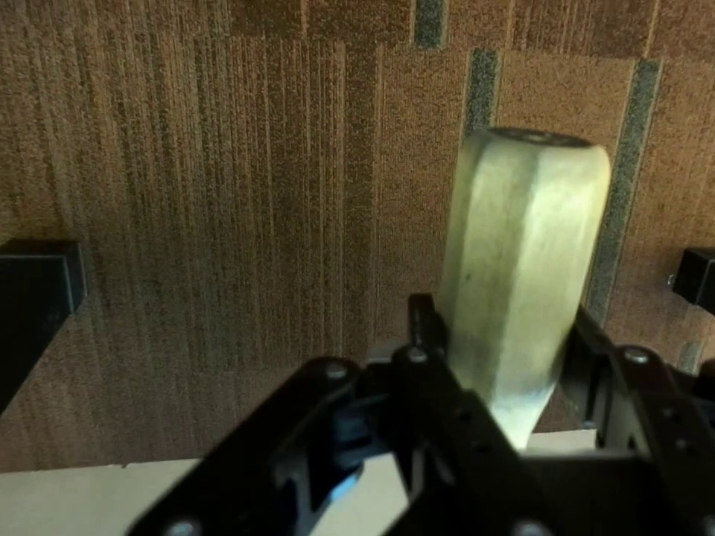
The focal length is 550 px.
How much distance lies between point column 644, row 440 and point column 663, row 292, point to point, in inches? 49.9 in.
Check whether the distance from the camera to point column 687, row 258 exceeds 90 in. No.
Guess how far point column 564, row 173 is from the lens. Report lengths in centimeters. 11.5 cm.
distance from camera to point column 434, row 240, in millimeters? 1040 mm.
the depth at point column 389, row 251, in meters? 1.035 m.
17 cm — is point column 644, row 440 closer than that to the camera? Yes.
